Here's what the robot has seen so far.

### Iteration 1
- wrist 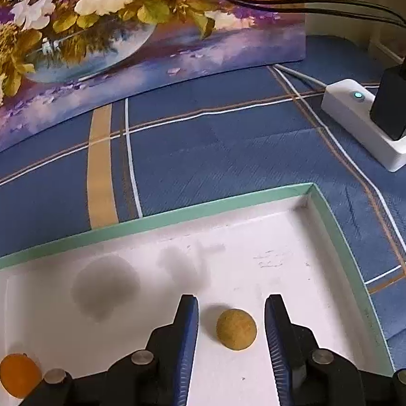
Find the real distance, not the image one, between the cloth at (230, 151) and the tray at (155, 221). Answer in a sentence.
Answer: The actual distance between the cloth at (230, 151) and the tray at (155, 221) is close to 10.4 cm.
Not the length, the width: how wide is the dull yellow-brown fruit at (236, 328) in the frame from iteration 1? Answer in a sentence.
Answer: The dull yellow-brown fruit at (236, 328) in the frame from iteration 1 is roughly 2.5 cm across.

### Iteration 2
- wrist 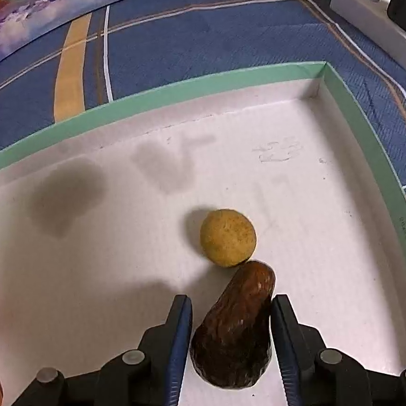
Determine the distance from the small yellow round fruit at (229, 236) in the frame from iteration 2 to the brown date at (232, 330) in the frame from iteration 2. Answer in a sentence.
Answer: Between the small yellow round fruit at (229, 236) in the frame from iteration 2 and the brown date at (232, 330) in the frame from iteration 2, the distance is 4.0 cm.
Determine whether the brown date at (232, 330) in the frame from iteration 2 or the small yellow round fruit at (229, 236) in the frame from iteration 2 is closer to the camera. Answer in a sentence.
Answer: Measured from the camera, the closer of the brown date at (232, 330) in the frame from iteration 2 and the small yellow round fruit at (229, 236) in the frame from iteration 2 is the brown date.
